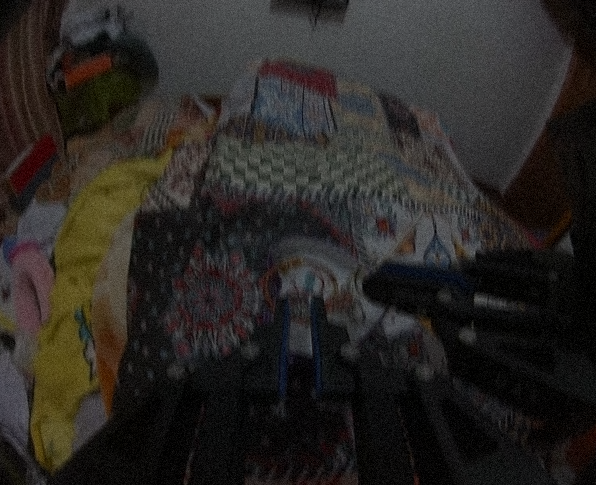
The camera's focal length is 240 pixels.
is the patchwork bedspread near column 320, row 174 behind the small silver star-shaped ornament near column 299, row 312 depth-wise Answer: yes
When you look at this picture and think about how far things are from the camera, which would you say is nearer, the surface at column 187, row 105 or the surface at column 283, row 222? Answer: the surface at column 283, row 222
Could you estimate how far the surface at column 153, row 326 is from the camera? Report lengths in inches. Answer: 6.3 in
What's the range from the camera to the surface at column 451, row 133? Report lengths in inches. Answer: 55.8 in
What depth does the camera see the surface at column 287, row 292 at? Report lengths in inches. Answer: 6.5 in
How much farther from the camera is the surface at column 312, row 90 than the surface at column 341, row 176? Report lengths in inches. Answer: 12.0 in
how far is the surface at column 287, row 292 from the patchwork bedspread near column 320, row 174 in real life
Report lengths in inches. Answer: 6.4 in
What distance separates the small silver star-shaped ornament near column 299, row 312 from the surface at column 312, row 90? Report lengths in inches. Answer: 25.4 in
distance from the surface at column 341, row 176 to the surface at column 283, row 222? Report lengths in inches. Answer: 3.9 in
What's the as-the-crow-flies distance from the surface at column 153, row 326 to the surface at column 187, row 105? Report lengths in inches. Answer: 35.1 in
